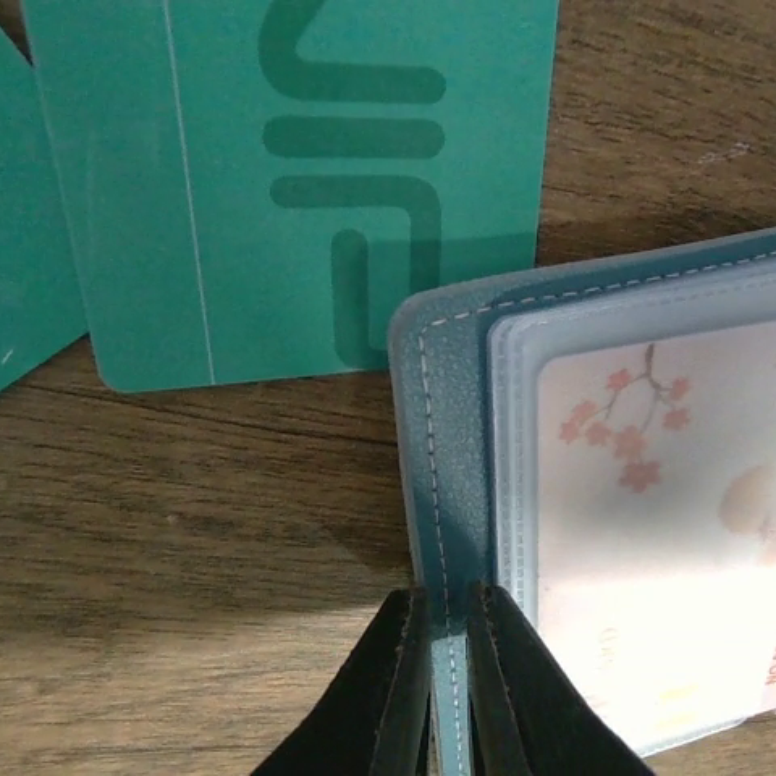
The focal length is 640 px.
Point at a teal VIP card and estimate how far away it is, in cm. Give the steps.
Position in the image: (283, 165)
Edge pixels: (63, 195), (539, 195)
Size in pixels = 539 - 63 = 476 px
Physical size ~ 5.4 cm
Depth = focal length * physical size / size in pixels = 640 * 5.4 / 476 = 7.3 cm
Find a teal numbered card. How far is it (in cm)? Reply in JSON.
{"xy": [4, 311], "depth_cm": 6.8}
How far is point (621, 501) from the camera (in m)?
0.090
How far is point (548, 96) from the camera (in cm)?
7.6
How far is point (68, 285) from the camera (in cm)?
6.9
